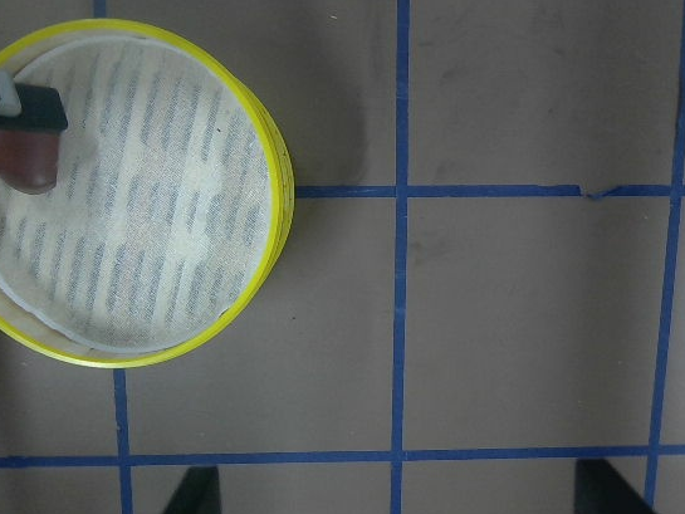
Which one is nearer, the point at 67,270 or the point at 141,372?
the point at 67,270

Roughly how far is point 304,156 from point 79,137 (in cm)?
17.0

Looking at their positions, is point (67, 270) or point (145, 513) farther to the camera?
point (145, 513)

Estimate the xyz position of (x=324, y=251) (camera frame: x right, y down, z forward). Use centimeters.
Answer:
(-1.5, -0.4, 49.6)

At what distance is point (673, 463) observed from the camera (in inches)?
21.01

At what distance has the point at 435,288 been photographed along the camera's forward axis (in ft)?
1.648

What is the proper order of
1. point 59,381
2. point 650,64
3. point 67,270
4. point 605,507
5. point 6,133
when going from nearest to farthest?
point 605,507
point 6,133
point 67,270
point 650,64
point 59,381

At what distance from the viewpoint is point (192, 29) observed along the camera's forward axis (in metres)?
0.465

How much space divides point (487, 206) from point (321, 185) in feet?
0.466

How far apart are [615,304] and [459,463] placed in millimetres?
199

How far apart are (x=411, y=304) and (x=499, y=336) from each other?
3.30 inches

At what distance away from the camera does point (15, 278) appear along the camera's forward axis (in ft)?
1.324

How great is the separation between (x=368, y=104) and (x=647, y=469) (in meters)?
0.420

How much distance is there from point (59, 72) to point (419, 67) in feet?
0.872

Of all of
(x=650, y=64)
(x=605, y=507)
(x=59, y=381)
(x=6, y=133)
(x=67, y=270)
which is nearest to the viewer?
(x=605, y=507)

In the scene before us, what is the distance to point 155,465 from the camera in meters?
0.525

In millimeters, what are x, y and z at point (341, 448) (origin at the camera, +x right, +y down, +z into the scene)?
(-1, 172, 525)

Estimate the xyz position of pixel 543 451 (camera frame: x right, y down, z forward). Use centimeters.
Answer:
(18.4, 17.9, 52.9)

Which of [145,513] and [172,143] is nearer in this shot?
[172,143]

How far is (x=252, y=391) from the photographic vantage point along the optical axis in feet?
1.688

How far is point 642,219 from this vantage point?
1.627 ft

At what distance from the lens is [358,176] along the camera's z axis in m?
0.486

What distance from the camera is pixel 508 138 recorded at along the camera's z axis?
0.483m
